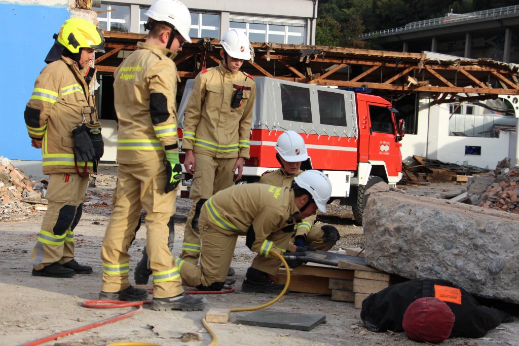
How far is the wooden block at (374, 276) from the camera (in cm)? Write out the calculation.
Endpoints: (353, 273), (389, 277)
True size: about 28.4 cm
Apparent size = sqrt((389 - 353)^2 + (277 - 273)^2) = 36 px
Focal length: about 580 px
Depth = focal length * true size / apparent size = 580 * 28.4 / 36 = 457.6 cm
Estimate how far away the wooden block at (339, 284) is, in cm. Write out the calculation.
Endpoints: (328, 283), (353, 285)
True size: about 20.5 cm
Apparent size = sqrt((353 - 328)^2 + (285 - 283)^2) = 25 px
Depth = focal length * true size / apparent size = 580 * 20.5 / 25 = 475.6 cm
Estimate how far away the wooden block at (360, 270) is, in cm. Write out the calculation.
Endpoints: (338, 266), (388, 278)
True size: about 41.0 cm
Apparent size = sqrt((388 - 338)^2 + (278 - 266)^2) = 51 px
Depth = focal length * true size / apparent size = 580 * 41.0 / 51 = 466.3 cm
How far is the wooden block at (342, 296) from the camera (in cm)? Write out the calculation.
Endpoints: (331, 294), (354, 297)
True size: about 19.7 cm
Apparent size = sqrt((354 - 331)^2 + (297 - 294)^2) = 23 px
Depth = focal length * true size / apparent size = 580 * 19.7 / 23 = 496.8 cm
